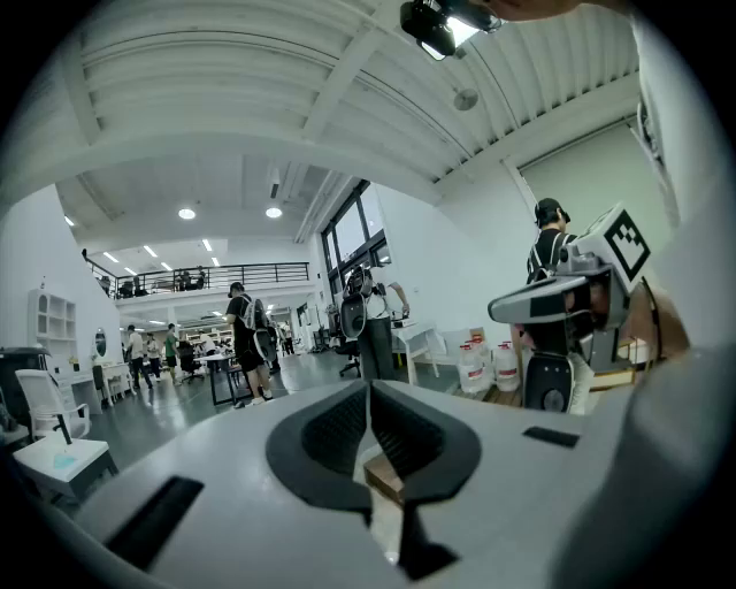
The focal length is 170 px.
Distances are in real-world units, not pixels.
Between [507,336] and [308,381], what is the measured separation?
3.246 m

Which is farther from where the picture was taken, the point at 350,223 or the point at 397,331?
the point at 350,223

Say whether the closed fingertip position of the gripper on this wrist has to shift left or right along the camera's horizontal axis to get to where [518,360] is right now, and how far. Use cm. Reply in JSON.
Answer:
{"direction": "right", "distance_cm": 165.9}

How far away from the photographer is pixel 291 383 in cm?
289.6

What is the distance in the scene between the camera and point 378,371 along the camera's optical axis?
1.880m

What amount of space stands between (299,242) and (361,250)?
406.1 cm

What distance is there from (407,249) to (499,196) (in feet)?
5.593

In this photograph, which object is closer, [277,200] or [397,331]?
[397,331]

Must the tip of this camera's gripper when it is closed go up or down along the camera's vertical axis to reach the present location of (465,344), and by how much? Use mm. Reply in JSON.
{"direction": "down", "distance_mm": 506}

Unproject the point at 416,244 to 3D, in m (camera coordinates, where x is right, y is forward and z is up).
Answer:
(0.861, 2.903, 0.862)

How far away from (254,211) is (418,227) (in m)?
6.615

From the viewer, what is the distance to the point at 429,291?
9.275ft

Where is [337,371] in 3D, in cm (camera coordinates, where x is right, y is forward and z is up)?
(-60.7, 333.2, -157.1)

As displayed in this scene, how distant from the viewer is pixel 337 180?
4.522m

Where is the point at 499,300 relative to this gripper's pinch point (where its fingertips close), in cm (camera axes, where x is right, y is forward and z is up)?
(13.0, 4.6, 4.6)

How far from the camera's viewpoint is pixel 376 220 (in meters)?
4.138

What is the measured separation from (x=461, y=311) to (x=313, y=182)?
5.718 meters

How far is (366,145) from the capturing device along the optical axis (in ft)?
4.960

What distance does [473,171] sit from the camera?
1.890 meters

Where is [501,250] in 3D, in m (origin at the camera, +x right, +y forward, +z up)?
(1.688, 1.830, 0.548)

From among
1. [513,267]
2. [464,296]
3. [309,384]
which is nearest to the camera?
[513,267]

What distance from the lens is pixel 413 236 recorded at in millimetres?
2928

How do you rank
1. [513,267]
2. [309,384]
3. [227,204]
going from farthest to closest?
[227,204] > [309,384] > [513,267]

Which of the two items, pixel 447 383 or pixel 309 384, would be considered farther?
pixel 309 384

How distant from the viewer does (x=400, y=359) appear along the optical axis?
317.0 cm

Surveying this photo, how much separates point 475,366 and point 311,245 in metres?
6.920

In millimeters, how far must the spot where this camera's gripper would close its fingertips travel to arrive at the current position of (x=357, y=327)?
1733
